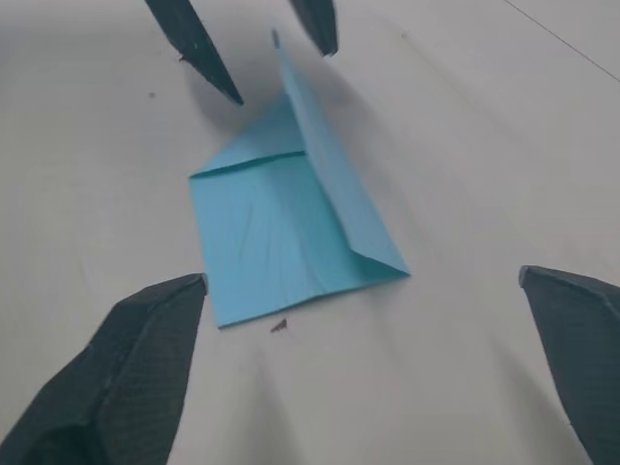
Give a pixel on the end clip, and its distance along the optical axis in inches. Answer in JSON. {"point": null, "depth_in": null}
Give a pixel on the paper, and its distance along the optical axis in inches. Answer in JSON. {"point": [285, 228], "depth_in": 6.7}
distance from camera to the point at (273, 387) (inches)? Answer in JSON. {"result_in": 5.3}
